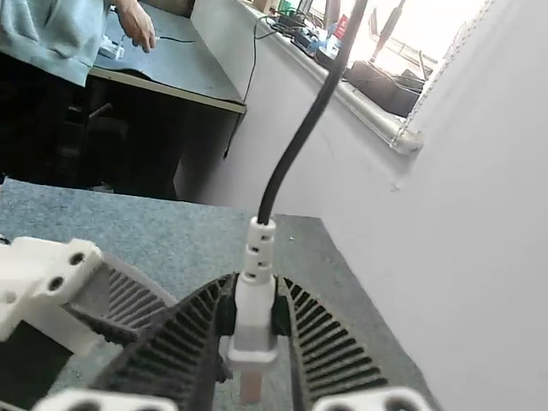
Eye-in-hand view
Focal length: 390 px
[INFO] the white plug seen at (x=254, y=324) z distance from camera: 0.116 meters
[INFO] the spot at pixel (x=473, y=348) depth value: 0.541 meters
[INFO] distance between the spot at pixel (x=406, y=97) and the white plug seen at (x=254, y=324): 0.734 meters
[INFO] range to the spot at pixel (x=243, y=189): 1.239 meters
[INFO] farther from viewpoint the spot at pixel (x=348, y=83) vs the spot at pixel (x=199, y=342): the spot at pixel (x=348, y=83)
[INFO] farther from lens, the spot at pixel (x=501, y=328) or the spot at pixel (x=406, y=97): the spot at pixel (x=406, y=97)
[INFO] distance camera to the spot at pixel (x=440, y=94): 0.655 meters
